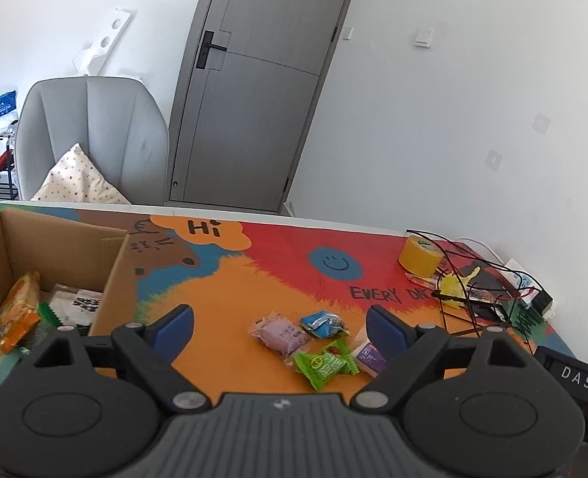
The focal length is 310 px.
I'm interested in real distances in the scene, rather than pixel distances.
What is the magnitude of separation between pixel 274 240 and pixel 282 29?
5.216ft

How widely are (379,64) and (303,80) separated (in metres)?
0.603

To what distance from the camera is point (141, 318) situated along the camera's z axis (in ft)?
0.956

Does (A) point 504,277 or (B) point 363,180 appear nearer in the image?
(A) point 504,277

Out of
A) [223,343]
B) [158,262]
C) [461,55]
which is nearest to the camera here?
[223,343]

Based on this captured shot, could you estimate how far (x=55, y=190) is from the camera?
23.20 inches

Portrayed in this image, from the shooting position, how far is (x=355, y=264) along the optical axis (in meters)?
0.520

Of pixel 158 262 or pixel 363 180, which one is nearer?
pixel 158 262

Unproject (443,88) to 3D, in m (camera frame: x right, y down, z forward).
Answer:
(0.548, -0.544, 0.943)

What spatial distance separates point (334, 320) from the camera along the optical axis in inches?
13.45

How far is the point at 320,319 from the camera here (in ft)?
1.120

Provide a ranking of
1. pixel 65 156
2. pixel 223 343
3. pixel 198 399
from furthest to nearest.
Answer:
pixel 65 156
pixel 223 343
pixel 198 399

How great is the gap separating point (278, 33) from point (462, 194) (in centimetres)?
138.6

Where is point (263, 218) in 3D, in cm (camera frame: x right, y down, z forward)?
(-5.5, -3.6, 56.1)

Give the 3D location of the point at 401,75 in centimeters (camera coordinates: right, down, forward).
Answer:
(46.7, -69.3, 114.4)

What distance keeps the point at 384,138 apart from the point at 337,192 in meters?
0.419

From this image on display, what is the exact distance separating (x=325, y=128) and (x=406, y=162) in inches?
29.42

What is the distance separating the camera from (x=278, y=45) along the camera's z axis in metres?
1.576

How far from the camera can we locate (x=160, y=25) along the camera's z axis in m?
1.292

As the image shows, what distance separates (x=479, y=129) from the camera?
0.814 meters

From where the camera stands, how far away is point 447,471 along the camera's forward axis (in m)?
0.038

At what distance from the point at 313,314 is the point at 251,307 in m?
0.075

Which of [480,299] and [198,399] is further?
[480,299]
